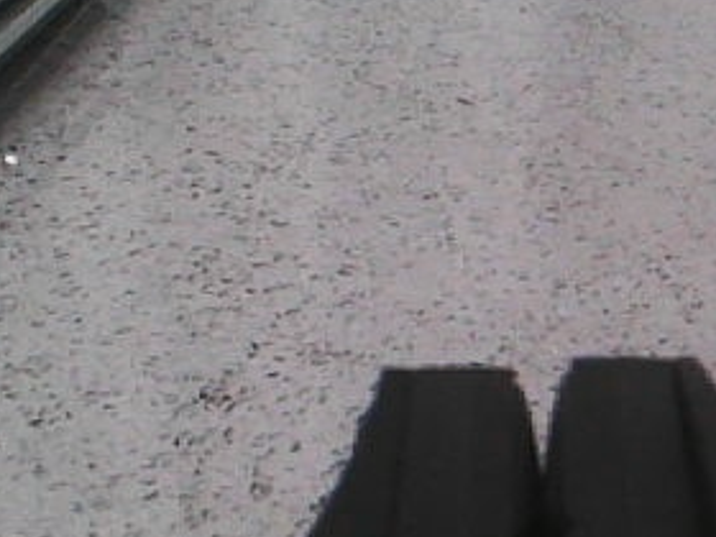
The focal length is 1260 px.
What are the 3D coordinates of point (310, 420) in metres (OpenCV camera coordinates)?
(-0.009, 0.028, 0.246)

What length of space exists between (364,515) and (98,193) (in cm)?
23.8

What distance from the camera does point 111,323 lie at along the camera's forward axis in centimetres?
27.3

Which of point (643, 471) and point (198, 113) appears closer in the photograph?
point (643, 471)

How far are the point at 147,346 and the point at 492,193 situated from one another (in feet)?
0.309

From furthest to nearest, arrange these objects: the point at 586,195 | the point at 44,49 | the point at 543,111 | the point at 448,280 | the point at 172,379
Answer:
the point at 44,49 > the point at 543,111 > the point at 586,195 > the point at 448,280 > the point at 172,379

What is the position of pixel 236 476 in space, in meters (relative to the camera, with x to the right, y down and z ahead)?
(-0.021, 0.036, 0.235)

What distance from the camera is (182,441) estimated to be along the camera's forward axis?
0.243 m

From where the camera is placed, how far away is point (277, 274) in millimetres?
285

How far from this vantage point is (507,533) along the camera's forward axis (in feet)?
0.279

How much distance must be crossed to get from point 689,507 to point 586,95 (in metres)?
0.277

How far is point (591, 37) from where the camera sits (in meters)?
0.390

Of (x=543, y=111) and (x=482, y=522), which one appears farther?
(x=543, y=111)

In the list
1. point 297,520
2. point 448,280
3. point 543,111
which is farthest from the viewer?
point 543,111

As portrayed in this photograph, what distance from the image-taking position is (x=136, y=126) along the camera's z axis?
0.343 m

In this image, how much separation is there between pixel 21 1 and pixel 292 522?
194 millimetres

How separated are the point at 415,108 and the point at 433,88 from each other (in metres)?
0.014

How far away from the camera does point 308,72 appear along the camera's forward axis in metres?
0.369

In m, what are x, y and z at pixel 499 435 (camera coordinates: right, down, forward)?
(0.011, 0.013, 0.097)

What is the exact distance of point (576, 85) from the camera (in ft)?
1.184

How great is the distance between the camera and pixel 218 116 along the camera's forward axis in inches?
13.65

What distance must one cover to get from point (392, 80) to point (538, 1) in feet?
0.257

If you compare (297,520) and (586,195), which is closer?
(297,520)
